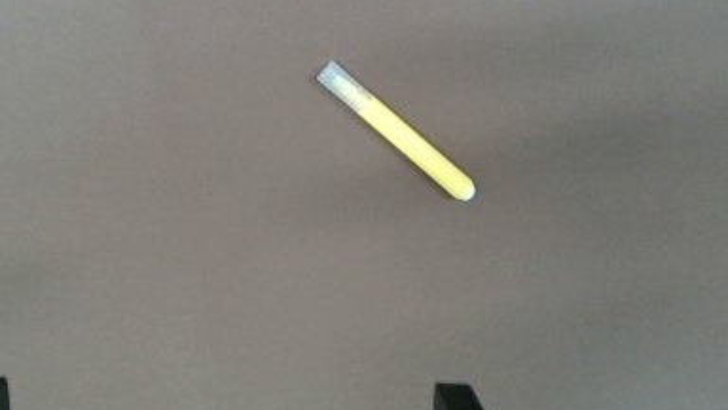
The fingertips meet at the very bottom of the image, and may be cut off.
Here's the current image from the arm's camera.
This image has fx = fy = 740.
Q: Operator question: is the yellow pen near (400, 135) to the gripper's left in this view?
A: no
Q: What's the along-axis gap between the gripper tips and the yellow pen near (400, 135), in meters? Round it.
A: 0.32 meters
